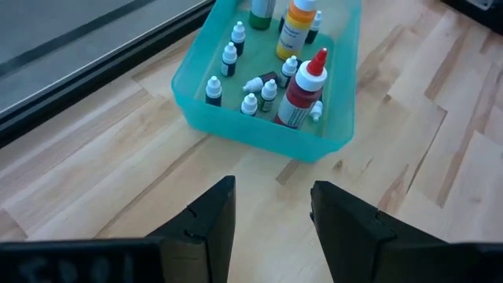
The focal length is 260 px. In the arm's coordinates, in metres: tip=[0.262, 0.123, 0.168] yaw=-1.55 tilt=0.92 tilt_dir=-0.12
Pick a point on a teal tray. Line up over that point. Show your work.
Teal tray: pixel (304, 144)
Going straight down, the gripper lands at: (236, 252)
Error right in the image ≈ 0.061 m
Error up in the image ≈ 0.096 m
Image right, in the arm's axes = (cos(yaw), sin(yaw)) = (cos(-1.55), sin(-1.55)) = (0.021, -1.000)
Image up, in the arm's axes = (-sin(yaw), cos(yaw)) = (1.000, 0.021)
Move = error right · image right + error up · image up = 0.061 · (0.021, -1.000) + 0.096 · (1.000, 0.021) = (0.097, -0.059) m
New position = tip + move = (0.262, 0.123) + (0.097, -0.059) = (0.359, 0.064) m
Length of the move = √(0.097² + (-0.059)²) = 0.114 m
Lined up already (within 0.02 m)? 0.114 ≥ 0.02, so no
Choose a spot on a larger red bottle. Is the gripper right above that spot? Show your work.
Larger red bottle: pixel (304, 90)
Going straight down, the gripper lands at: (236, 252)
Error right in the image ≈ 0.052 m
Error up in the image ≈ 0.132 m
Image right, in the arm's axes = (cos(yaw), sin(yaw)) = (cos(-1.55), sin(-1.55)) = (0.021, -1.000)
Image up, in the arm's axes = (-sin(yaw), cos(yaw)) = (1.000, 0.021)
Move = error right · image right + error up · image up = 0.052 · (0.021, -1.000) + 0.132 · (1.000, 0.021) = (0.133, -0.049) m
New position = tip + move = (0.262, 0.123) + (0.133, -0.049) = (0.395, 0.074) m
Length of the move = √(0.133² + (-0.049)²) = 0.142 m
Lined up (within 0.02 m)? 0.142 ≥ 0.02, so no
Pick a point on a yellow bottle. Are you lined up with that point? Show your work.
Yellow bottle: pixel (301, 14)
Going straight down, the gripper lands at: (236, 252)
Error right in the image ≈ 0.061 m
Error up in the image ≈ 0.254 m
Image right, in the arm's axes = (cos(yaw), sin(yaw)) = (cos(-1.55), sin(-1.55)) = (0.021, -1.000)
Image up, in the arm's axes = (-sin(yaw), cos(yaw)) = (1.000, 0.021)
Move = error right · image right + error up · image up = 0.061 · (0.021, -1.000) + 0.254 · (1.000, 0.021) = (0.255, -0.056) m
New position = tip + move = (0.262, 0.123) + (0.255, -0.056) = (0.517, 0.067) m
Length of the move = √(0.255² + (-0.056)²) = 0.261 m
Lined up (within 0.02 m)? 0.261 ≥ 0.02, so no
